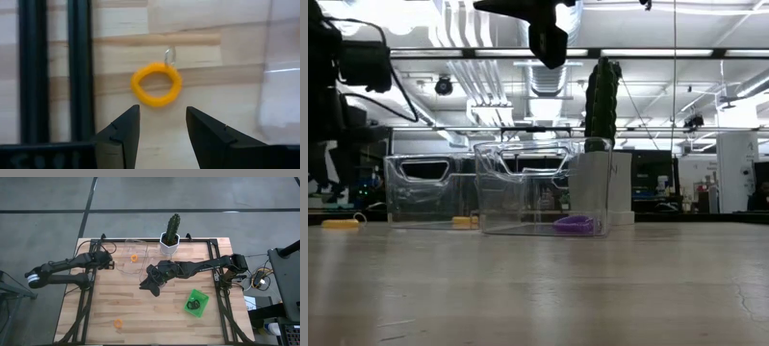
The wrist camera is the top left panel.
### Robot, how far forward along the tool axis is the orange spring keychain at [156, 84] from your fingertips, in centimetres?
7.7cm

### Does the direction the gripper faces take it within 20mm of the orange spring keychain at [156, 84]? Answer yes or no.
yes

